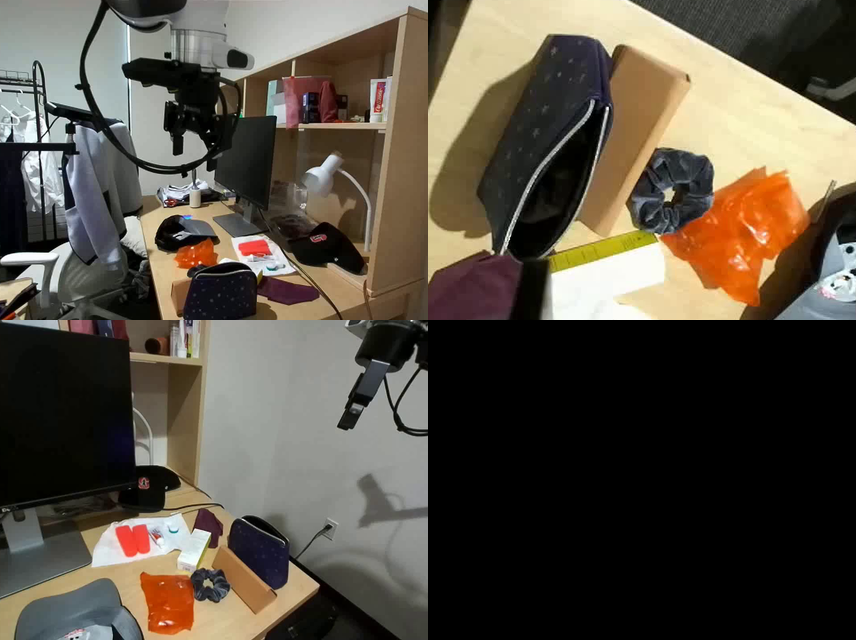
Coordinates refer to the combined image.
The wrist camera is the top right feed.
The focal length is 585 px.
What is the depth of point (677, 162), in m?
0.566
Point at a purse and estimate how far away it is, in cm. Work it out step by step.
Position in the image: (549, 127)
Opposite edges: (504, 254), (598, 40)
Size in pixels = √((598 - 504)² + (254 - 40)²) = 234 px
Real size ≈ 19.0 cm
Distance = focal length × real size / size in pixels = 585 × 19.0 / 234 = 47.5 cm
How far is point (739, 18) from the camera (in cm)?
128.8
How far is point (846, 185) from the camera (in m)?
0.652
